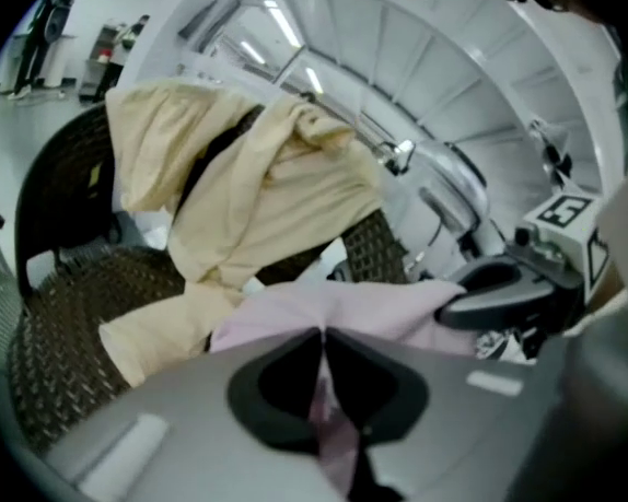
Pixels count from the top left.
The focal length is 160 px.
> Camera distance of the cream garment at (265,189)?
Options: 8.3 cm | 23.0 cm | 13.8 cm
23.0 cm
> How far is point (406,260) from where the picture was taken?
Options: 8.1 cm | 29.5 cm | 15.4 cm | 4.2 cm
29.5 cm
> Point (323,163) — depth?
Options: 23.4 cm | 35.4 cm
23.4 cm
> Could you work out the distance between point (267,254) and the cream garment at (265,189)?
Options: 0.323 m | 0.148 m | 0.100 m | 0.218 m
0.100 m
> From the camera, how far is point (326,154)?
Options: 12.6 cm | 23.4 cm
23.4 cm
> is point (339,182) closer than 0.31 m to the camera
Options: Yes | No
Yes
